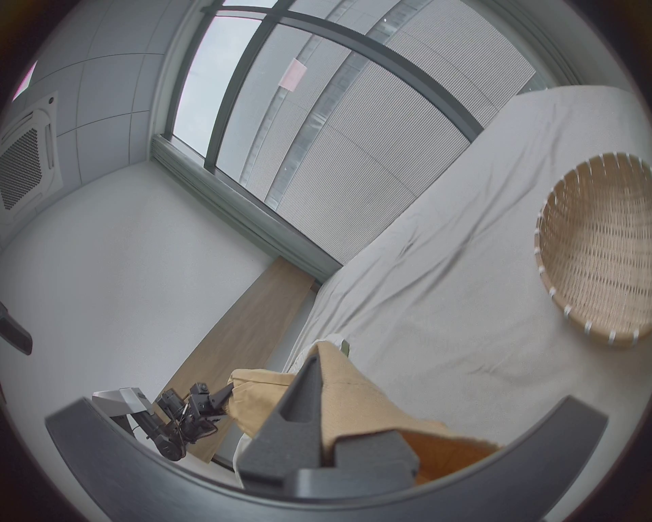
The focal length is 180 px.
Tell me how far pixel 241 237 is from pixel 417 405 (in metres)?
1.649

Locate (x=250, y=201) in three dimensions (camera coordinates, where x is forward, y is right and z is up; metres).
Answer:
(1.362, -0.635, 0.509)

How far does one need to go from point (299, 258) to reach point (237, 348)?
838 mm

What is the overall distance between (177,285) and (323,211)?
1.177 m

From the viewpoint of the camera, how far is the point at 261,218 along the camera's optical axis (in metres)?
1.362

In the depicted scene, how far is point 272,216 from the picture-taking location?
1.457 m

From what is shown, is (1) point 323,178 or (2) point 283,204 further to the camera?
(2) point 283,204

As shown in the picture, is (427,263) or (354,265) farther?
(354,265)

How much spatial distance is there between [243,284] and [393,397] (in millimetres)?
1222

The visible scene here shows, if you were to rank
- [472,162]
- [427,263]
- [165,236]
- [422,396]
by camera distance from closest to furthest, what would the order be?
[422,396] < [427,263] < [472,162] < [165,236]

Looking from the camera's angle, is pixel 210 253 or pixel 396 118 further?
pixel 210 253

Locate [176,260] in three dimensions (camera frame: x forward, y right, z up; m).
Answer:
(1.037, -1.085, 0.015)

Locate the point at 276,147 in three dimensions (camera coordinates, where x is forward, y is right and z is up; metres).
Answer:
(1.162, -0.375, 0.868)

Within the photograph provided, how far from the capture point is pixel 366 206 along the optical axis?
1193 millimetres

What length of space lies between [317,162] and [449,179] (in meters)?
0.855

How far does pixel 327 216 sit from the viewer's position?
4.398 feet

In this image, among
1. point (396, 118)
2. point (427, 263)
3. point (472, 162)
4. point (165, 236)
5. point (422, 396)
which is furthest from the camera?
point (165, 236)

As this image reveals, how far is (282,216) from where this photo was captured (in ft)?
4.884

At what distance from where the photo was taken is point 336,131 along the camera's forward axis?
0.990 metres

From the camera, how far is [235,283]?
1214 millimetres

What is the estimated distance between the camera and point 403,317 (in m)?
0.436

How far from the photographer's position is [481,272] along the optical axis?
29.5cm

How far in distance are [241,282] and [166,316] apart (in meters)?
0.568
